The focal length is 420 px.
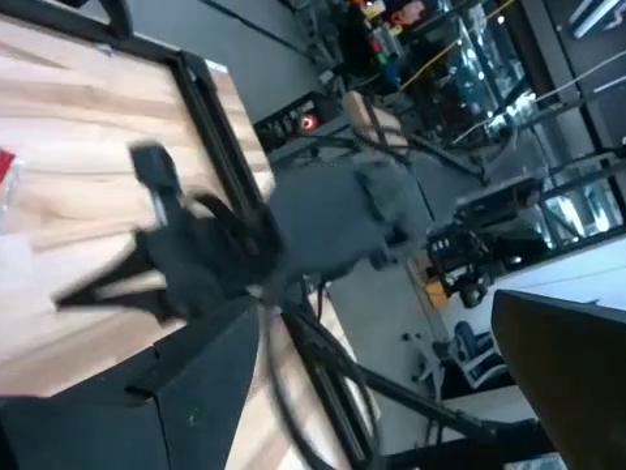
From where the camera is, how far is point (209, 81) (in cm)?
78.2

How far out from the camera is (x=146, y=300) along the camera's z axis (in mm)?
302

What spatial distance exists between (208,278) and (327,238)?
0.07 m

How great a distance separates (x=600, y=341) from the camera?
0.07 metres

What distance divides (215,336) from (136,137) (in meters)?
0.58

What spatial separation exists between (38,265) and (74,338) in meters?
0.08

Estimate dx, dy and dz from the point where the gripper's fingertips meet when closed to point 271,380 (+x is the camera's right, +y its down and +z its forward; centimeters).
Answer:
(-7.7, 19.6, 52.0)

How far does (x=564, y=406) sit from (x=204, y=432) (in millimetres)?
67

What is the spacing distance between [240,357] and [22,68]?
0.54 metres

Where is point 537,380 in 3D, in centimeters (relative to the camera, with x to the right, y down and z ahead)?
(4.6, 3.0, 8.3)

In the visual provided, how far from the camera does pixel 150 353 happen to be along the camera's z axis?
0.256 feet

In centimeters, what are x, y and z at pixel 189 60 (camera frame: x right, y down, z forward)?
(-21.7, -30.8, 75.9)

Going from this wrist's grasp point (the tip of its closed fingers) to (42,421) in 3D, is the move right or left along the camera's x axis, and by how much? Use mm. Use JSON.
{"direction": "left", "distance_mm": 45}

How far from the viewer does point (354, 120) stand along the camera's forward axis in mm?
2569

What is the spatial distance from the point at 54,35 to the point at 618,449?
67.0 cm

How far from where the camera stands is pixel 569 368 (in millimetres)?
72

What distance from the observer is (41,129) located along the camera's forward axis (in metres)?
0.49

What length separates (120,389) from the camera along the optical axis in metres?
0.07

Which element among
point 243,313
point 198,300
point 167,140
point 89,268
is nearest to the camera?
point 243,313

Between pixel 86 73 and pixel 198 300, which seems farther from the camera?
pixel 86 73

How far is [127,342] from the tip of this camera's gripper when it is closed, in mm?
425

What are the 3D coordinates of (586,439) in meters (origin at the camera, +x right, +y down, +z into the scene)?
(0.047, 0.035, 0.070)

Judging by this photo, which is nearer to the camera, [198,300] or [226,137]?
[198,300]

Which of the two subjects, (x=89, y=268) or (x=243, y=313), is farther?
(x=89, y=268)

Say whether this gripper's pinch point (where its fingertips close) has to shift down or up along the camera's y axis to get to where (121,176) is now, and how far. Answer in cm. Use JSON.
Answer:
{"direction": "up", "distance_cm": 9.6}

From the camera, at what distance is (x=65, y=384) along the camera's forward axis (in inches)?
15.08

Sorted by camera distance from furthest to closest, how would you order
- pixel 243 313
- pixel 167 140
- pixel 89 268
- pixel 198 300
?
pixel 167 140, pixel 89 268, pixel 198 300, pixel 243 313
